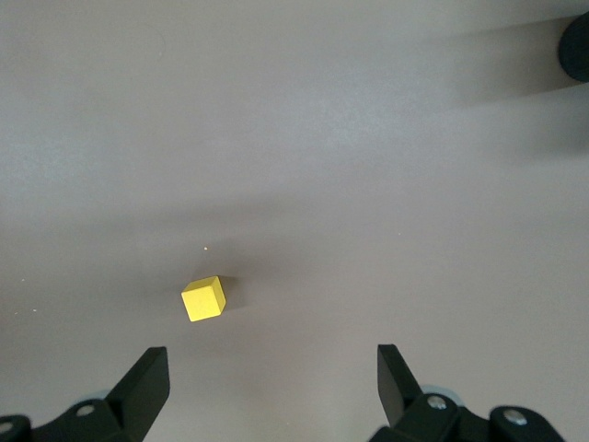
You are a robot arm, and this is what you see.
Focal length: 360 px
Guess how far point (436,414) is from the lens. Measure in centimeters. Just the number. 10
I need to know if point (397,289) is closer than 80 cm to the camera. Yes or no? Yes
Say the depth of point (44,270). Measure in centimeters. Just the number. 58
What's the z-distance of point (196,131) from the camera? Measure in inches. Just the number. 21
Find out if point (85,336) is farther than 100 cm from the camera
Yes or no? No
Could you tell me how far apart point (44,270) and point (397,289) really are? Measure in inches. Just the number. 23
